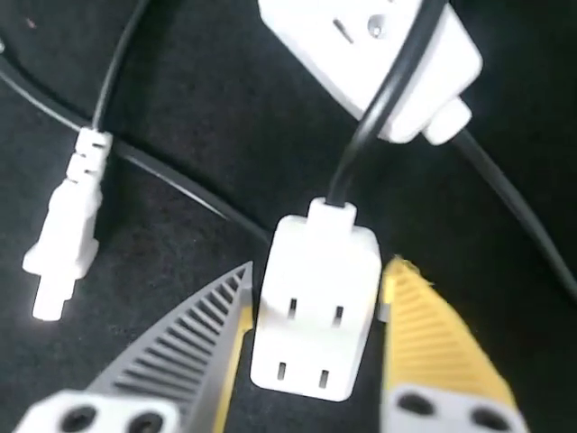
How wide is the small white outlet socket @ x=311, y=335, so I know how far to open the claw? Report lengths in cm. 2.9 cm
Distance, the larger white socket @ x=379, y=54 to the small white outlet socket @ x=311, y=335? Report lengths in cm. 7.0 cm
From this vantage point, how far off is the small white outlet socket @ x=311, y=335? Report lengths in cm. 10.5 cm
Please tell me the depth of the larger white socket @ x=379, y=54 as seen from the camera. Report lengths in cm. 9.3 cm
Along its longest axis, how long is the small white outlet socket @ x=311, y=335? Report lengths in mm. 52 mm
